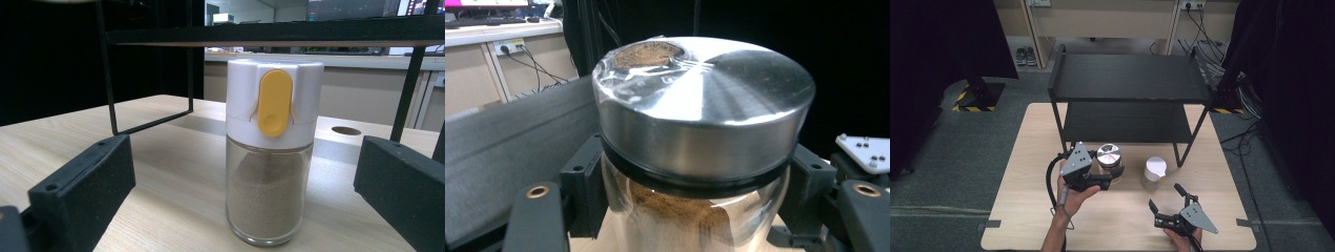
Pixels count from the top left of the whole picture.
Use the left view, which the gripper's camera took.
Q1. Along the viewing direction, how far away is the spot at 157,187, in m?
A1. 0.279 m

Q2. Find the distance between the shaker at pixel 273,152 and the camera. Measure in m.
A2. 0.170 m

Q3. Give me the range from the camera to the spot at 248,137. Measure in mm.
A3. 170 mm

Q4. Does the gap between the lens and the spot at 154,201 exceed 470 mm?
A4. no

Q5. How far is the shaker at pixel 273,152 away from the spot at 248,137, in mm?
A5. 22 mm

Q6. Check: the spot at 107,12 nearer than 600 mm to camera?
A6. no

